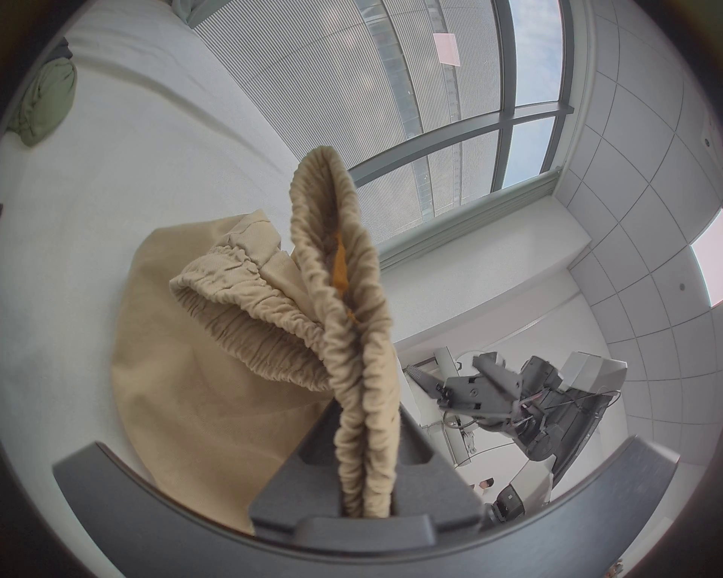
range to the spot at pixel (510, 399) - 14.9 cm
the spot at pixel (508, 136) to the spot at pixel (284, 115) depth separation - 35.3 cm
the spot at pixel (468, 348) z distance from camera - 227.0 cm
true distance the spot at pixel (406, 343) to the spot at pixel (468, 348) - 91.8 cm
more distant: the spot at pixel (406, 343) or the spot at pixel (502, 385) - the spot at pixel (406, 343)
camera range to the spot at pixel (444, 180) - 146.8 cm
